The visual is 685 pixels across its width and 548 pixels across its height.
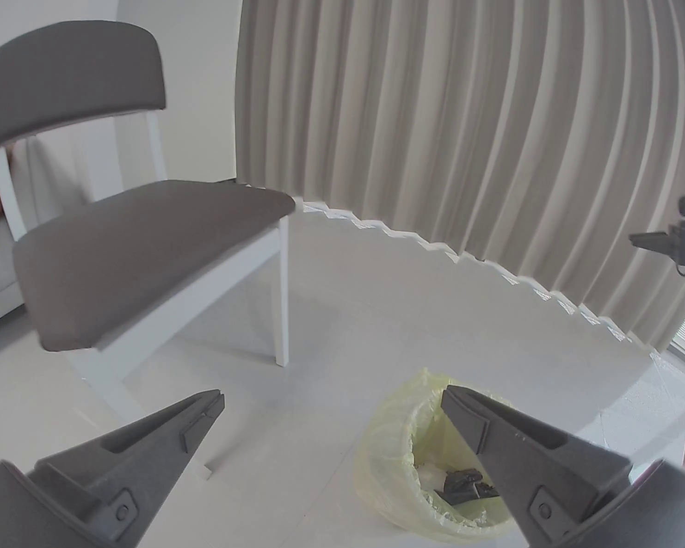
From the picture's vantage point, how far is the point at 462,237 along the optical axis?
125.4 centimetres

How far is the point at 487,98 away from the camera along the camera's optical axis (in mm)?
905

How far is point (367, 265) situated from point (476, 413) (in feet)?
3.444

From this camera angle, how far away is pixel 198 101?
1310 millimetres

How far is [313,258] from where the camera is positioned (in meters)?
1.102

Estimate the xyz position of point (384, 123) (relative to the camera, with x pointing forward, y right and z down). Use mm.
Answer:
(1202, 243, -838)

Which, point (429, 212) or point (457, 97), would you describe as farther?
point (429, 212)

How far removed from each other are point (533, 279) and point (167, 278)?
162.5cm

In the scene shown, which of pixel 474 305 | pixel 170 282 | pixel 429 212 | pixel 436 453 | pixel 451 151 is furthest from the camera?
pixel 429 212

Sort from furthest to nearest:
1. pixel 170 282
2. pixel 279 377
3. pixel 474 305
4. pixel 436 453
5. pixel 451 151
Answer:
1. pixel 451 151
2. pixel 474 305
3. pixel 279 377
4. pixel 436 453
5. pixel 170 282

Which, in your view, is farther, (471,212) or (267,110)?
(267,110)

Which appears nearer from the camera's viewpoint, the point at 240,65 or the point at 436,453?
the point at 436,453

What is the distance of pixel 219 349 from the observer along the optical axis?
611 millimetres

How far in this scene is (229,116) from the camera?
1.584 m

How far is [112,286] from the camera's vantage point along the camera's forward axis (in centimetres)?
14.9

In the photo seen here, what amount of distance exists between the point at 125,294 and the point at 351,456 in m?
0.517

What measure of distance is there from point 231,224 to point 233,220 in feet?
0.039

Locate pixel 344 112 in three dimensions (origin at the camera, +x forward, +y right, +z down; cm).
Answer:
(127.5, 2.4, -97.3)

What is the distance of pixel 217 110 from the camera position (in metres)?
1.471

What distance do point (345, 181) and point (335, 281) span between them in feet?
2.760

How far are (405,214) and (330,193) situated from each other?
0.525 metres

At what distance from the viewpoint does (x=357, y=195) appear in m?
1.509

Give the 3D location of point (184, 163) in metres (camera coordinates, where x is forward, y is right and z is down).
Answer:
(1.445, -1.148, -0.818)
